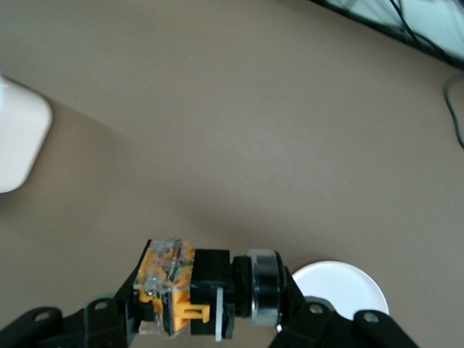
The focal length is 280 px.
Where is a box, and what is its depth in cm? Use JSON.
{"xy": [19, 141], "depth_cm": 45.1}
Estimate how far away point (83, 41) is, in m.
0.537
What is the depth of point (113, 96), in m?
0.528
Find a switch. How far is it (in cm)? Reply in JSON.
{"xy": [195, 290], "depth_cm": 11.4}
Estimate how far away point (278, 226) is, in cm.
49.6
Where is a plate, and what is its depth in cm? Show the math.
Position in the image: (341, 286)
Endpoints: (303, 267), (389, 313)
Size in pixels = sqrt((389 - 303)^2 + (313 - 267)^2) = 98 px
Actual size: about 16.0 cm
Depth = focal length * actual size / size in pixels = 280 * 16.0 / 98 = 45.7 cm
